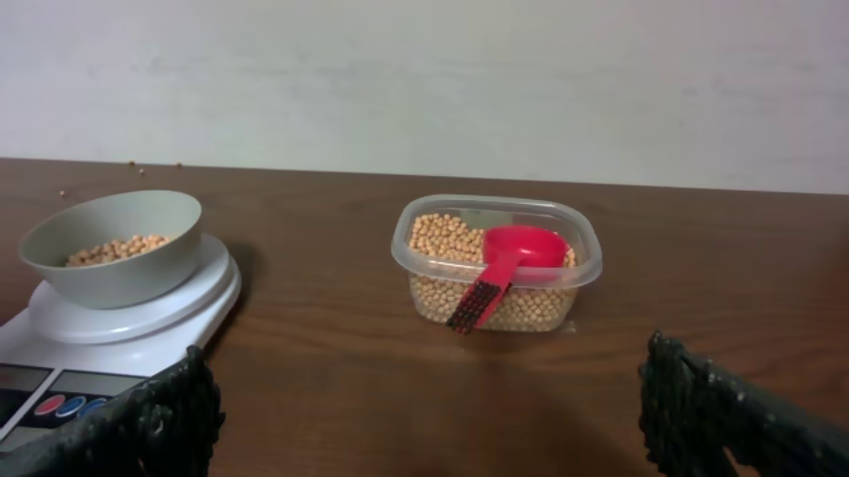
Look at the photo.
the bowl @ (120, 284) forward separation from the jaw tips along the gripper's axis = 17.7cm.
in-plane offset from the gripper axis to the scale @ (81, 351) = Left 23.5cm, then down 12.4cm.
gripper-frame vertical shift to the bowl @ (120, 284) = Down 7.9cm.
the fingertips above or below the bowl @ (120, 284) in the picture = Below.
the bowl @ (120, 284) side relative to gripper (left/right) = Left.
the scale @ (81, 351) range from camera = 29.4cm.
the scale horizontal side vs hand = Left.
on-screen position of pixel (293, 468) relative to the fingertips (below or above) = Below.
